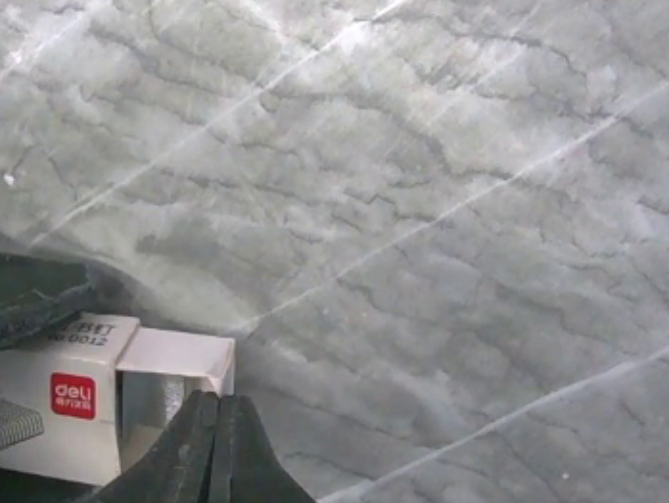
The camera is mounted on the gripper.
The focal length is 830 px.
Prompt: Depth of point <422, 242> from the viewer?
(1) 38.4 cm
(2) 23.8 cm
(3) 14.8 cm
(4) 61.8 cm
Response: (3)

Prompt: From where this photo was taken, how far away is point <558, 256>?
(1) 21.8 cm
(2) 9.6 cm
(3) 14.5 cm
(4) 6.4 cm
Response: (3)

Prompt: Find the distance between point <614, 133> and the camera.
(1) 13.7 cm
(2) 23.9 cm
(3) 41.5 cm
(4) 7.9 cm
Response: (1)

